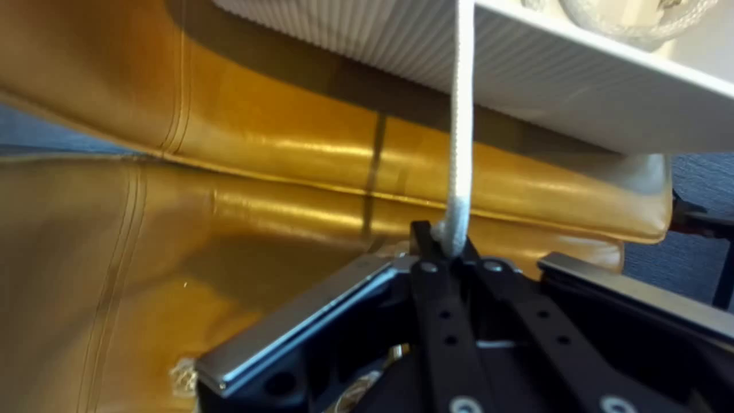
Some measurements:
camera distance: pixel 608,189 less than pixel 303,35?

no

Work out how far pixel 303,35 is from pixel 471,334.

25.5 cm

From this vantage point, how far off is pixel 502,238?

34.4 cm

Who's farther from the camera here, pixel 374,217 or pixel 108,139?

pixel 374,217

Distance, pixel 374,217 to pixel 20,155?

22.2 cm

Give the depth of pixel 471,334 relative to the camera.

9.4 cm

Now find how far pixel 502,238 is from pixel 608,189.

9.4 cm

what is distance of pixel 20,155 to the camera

21.7 cm

